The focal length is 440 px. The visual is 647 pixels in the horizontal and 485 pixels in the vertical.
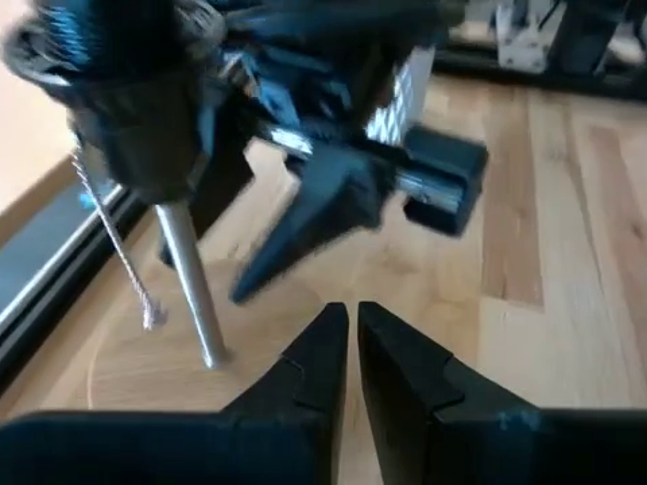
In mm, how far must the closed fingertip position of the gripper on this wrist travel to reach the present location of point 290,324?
190

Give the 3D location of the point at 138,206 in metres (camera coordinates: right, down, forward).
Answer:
(-0.152, -0.029, 0.355)

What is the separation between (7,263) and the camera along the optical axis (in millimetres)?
368

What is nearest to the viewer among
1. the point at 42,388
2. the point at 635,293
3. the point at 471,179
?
the point at 471,179

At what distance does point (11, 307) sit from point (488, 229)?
348 millimetres

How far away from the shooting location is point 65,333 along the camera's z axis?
28.5cm

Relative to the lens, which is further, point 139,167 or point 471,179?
point 471,179

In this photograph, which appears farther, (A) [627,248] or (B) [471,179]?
(A) [627,248]

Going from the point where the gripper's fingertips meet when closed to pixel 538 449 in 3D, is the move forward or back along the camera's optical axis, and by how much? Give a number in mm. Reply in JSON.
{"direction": "back", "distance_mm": 73}

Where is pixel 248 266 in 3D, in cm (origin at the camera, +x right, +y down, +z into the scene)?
(-3.2, 1.0, 18.9)

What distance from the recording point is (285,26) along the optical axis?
16.5 centimetres

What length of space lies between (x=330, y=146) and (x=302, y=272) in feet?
0.499

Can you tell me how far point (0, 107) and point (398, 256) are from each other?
0.500m

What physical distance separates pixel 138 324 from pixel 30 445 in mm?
279

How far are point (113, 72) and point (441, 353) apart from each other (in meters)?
0.106

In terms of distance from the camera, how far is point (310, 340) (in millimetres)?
80

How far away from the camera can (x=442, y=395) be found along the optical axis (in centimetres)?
6.2

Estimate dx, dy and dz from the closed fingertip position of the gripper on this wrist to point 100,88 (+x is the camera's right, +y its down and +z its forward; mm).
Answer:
(-67, -61, 4)

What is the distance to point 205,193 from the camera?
215 mm

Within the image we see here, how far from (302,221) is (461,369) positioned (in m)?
0.125

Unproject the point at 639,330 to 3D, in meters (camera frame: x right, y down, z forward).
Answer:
(0.214, 0.060, 0.295)

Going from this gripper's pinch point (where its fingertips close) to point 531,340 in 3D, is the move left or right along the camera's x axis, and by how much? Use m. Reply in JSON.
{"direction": "right", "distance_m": 0.129}

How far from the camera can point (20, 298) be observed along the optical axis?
27.7 cm

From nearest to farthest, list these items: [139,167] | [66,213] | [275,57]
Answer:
1. [139,167]
2. [275,57]
3. [66,213]

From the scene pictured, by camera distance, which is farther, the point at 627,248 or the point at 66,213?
the point at 66,213

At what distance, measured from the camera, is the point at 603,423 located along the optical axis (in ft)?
0.115

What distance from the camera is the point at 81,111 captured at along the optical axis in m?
0.120
